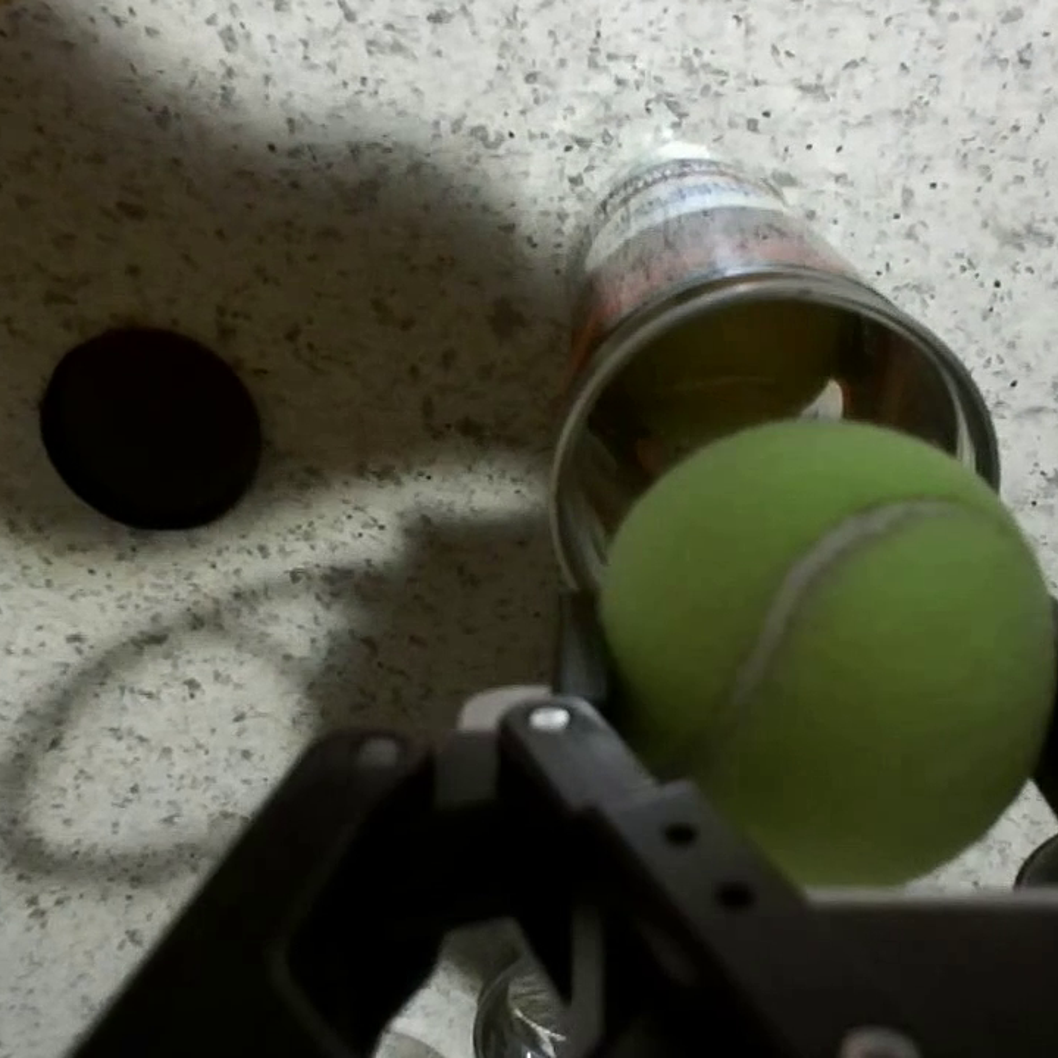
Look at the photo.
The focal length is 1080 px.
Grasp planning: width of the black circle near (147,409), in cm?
8 cm
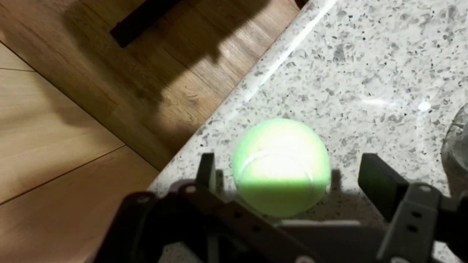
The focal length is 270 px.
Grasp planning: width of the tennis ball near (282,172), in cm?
6 cm
